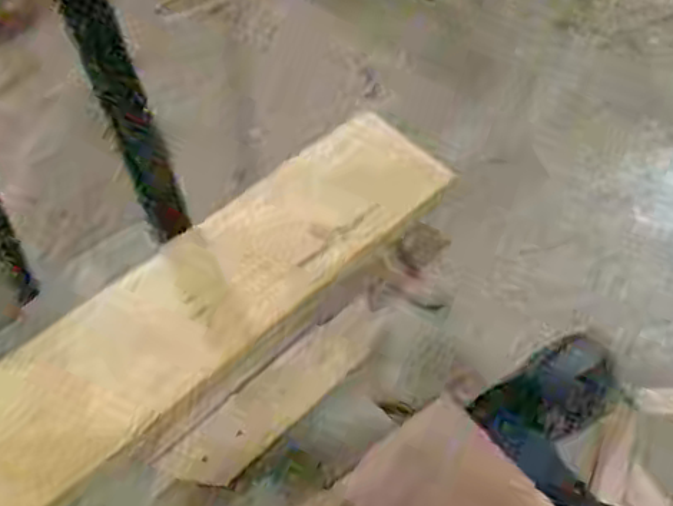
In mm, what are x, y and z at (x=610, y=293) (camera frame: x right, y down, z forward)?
(377, 56, 1169)

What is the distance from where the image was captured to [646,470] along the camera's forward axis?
968 mm

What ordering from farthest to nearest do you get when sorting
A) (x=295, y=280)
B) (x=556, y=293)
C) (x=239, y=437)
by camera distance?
(x=556, y=293) → (x=295, y=280) → (x=239, y=437)

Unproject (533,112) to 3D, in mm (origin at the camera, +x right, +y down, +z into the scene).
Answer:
(315, -224, 1353)

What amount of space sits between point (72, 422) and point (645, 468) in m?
0.630

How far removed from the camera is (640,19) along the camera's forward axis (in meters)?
1.462

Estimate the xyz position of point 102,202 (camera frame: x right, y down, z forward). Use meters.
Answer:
(-0.174, -0.040, 0.694)

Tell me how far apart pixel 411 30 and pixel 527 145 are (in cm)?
30.1

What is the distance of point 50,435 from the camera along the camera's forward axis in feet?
2.095

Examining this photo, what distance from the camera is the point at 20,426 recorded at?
0.632 m

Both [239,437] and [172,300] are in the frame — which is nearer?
[239,437]

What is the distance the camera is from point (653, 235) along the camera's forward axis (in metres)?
1.196

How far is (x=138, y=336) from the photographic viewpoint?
0.660 meters

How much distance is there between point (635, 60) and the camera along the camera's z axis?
1429 millimetres

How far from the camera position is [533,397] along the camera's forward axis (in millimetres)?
968

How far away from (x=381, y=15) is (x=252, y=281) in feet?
2.769

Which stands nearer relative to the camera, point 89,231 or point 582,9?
point 89,231

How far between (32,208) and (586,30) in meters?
1.090

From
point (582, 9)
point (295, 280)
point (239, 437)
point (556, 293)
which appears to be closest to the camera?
point (239, 437)

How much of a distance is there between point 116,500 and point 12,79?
0.889 feet

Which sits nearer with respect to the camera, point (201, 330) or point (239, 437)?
point (239, 437)

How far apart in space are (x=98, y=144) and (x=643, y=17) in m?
1.122

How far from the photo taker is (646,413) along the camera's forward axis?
996 mm
